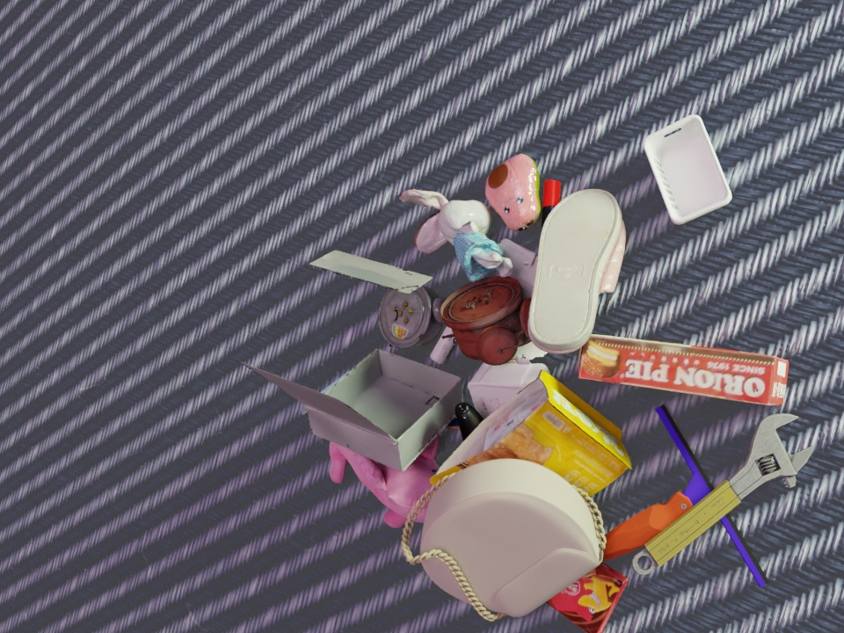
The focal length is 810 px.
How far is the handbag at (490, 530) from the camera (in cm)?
102.0
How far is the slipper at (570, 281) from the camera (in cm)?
106.8
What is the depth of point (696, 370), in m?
0.98
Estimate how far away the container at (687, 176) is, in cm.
105.6
